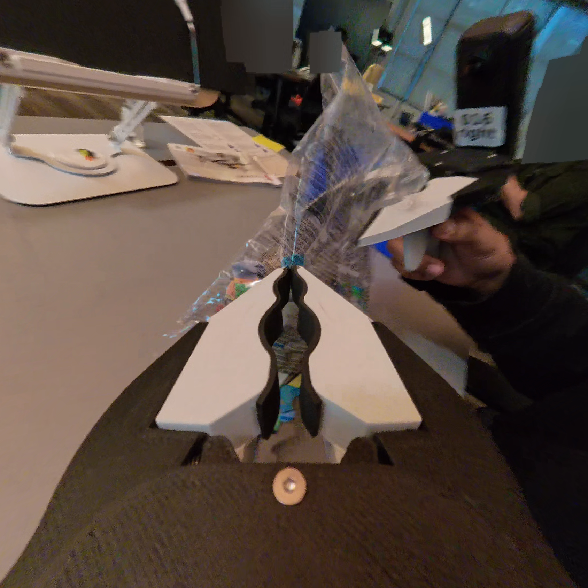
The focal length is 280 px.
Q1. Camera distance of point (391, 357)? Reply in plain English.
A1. Relative to the camera, point (391, 357) sits at a depth of 8.1 centimeters.

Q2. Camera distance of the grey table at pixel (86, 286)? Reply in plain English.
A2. Relative to the camera, the grey table at pixel (86, 286) sits at a depth of 26.9 centimeters.

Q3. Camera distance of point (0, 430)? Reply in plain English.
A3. Relative to the camera, point (0, 430) sits at a depth of 17.5 centimeters.

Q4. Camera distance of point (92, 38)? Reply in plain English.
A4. Relative to the camera, point (92, 38) sits at a depth of 27.5 centimeters.

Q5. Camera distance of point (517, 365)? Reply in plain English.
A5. Relative to the camera, point (517, 365) sits at a depth of 31.8 centimeters.

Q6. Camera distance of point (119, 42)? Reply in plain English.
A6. Relative to the camera, point (119, 42) sits at a depth of 29.5 centimeters.

